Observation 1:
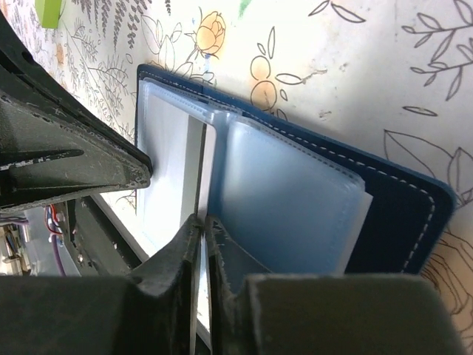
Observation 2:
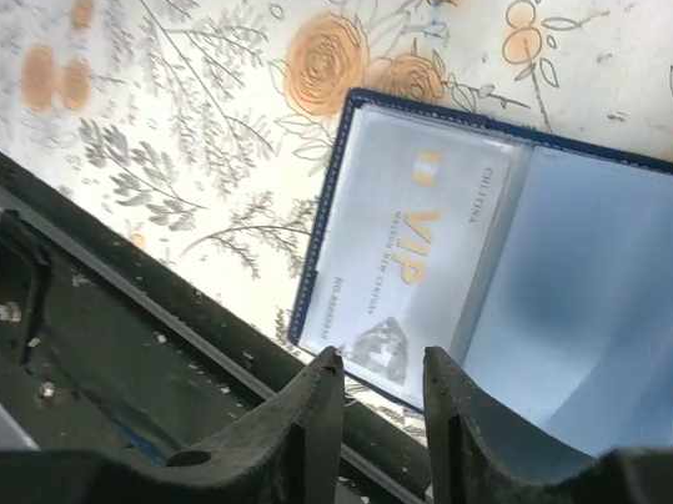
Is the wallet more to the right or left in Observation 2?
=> right
